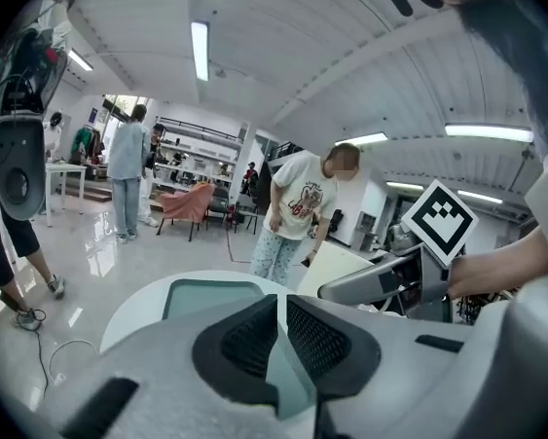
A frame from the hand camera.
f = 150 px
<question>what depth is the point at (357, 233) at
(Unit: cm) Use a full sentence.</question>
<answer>The range from the camera to the point at (357, 233) is 435.3 cm.</answer>
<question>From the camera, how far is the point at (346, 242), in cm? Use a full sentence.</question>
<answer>Seen from the camera, the point at (346, 242) lies at a depth of 455.7 cm.</answer>
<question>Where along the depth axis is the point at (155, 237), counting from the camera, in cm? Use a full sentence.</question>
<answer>Measured from the camera, the point at (155, 237) is 174.4 cm away.</answer>
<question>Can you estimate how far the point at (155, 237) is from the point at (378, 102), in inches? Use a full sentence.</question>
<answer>Going straight from the point at (378, 102) to the point at (155, 237) covers 151.8 in.</answer>
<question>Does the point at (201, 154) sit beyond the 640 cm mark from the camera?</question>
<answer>No</answer>
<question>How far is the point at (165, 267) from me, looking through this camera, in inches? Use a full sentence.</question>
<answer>The camera sees the point at (165, 267) at a depth of 51.0 in.</answer>
